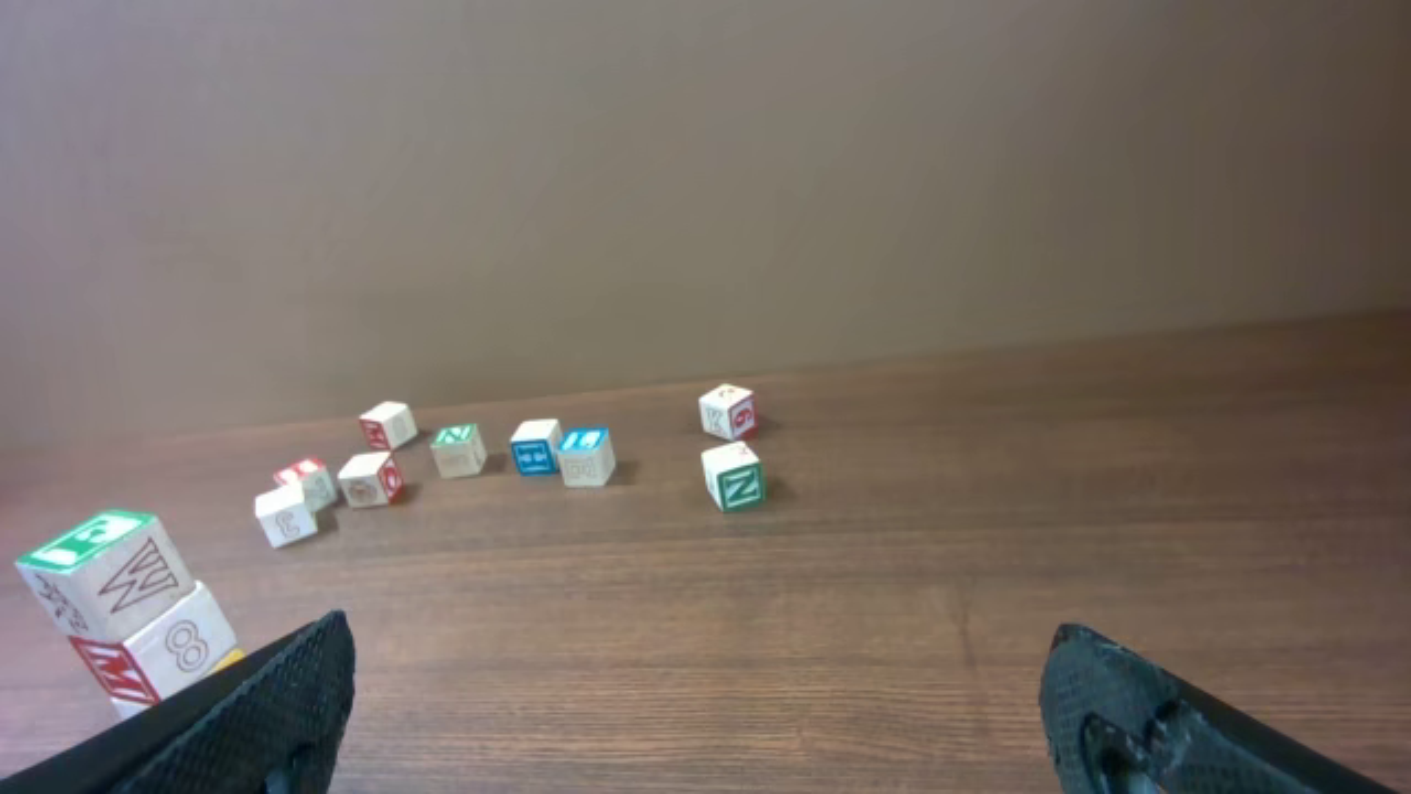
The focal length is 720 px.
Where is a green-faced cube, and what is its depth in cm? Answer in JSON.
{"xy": [104, 574], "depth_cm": 22.4}
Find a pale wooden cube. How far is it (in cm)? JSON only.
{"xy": [369, 477], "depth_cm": 51.6}
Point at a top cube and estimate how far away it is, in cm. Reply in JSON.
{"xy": [728, 404], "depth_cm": 52.6}
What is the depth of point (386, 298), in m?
0.650
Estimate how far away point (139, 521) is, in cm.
23.8
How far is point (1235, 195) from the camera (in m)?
0.544
